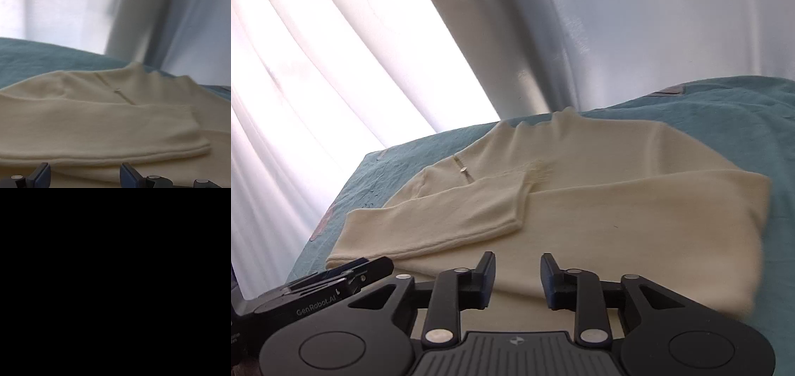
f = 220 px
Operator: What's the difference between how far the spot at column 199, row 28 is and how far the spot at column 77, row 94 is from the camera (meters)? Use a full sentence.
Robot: The spot at column 199, row 28 sits deeper in the scene than the spot at column 77, row 94, by 0.169 m.
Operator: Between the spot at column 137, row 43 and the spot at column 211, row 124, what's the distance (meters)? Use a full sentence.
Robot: The segment joining the spot at column 137, row 43 and the spot at column 211, row 124 has a length of 0.236 m.
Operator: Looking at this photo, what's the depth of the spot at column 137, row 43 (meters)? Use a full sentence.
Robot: The camera's distance to the spot at column 137, row 43 comes out to 0.462 m.
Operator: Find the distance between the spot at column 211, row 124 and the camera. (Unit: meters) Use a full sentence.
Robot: The distance between the lens and the spot at column 211, row 124 is 0.311 m.
